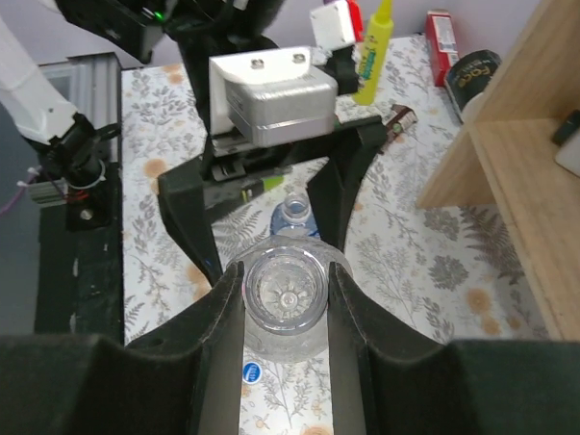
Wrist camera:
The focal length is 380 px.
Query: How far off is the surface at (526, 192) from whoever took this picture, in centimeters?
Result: 40.5cm from the camera.
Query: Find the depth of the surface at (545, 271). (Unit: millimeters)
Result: About 362mm from the camera.
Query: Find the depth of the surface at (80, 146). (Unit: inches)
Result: I'd estimate 22.2in.
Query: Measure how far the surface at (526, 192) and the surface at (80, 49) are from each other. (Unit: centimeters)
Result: About 84.0cm.
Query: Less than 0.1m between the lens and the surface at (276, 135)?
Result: No
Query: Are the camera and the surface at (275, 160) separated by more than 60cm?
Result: No
